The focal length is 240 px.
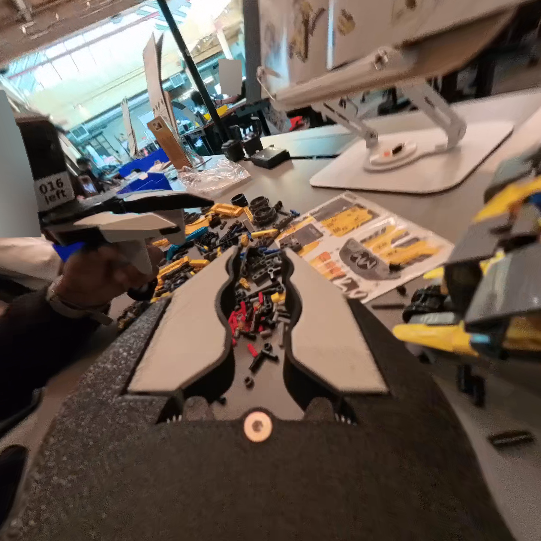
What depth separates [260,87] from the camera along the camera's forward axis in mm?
415

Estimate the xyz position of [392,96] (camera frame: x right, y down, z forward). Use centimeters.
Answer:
(134.2, -190.7, 272.3)

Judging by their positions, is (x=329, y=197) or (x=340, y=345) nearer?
(x=340, y=345)

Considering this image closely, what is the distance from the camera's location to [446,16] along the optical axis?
0.164 m

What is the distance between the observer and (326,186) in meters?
0.391

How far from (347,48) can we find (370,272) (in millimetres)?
204

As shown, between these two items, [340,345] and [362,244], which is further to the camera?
[362,244]

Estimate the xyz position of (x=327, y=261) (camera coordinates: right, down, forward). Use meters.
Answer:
(0.061, -0.010, 0.263)

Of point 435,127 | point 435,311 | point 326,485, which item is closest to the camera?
point 326,485

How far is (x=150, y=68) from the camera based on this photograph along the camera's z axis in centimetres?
119.0

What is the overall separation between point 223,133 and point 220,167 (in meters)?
1.178

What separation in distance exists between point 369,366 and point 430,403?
0.050ft

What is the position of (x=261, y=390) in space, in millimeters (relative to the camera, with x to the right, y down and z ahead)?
(-7, 93, 184)

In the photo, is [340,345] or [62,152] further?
[62,152]

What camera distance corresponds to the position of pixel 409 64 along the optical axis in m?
0.196

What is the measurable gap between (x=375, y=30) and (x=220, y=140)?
4.824 metres

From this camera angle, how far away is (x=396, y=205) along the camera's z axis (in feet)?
0.938

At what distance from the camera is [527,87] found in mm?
1948

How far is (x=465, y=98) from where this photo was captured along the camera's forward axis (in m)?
1.972

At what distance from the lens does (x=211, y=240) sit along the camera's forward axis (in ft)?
1.331

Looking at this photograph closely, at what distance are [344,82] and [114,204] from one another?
0.855ft

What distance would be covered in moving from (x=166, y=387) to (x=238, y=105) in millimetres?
3350

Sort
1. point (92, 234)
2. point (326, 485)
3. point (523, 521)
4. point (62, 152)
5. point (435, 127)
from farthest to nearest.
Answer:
point (435, 127), point (62, 152), point (92, 234), point (523, 521), point (326, 485)
